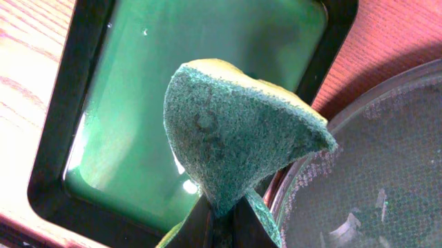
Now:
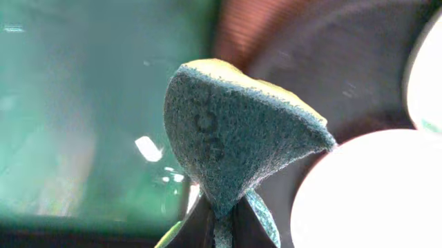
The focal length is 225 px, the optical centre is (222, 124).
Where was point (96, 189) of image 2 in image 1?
[160, 183]
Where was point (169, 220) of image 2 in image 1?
hidden
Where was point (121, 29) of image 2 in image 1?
[228, 50]
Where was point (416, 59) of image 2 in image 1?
out of view
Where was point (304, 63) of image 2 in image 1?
[392, 118]
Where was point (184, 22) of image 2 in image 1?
[285, 56]
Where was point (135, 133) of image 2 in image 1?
hidden
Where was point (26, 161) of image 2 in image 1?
[113, 142]
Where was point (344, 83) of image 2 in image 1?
[430, 148]
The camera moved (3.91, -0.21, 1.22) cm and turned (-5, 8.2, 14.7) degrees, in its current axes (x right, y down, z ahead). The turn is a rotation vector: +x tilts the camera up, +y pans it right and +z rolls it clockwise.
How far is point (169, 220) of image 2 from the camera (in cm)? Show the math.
Same point in image 1: hidden, so can't triangulate
Estimated depth ≈ 22.7 cm
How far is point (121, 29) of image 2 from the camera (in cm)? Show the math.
Same point in image 1: (228, 50)
Lens distortion: small
Corrected for the turn = (228, 50) rotated by (5, -8.2, -14.7) degrees = (173, 32)
Disparity in x = 173 - 121 = 52 px
Pixels from centre = 173 - 222 = -49 px
Depth = (focal length · move right - pixels from centre · move ahead) / disparity = (225 · 3.91 - (-49) · 1.22) / 52 = (879.75 - (-59.78)) / 52 = 939.53 / 52 = 18.1 cm
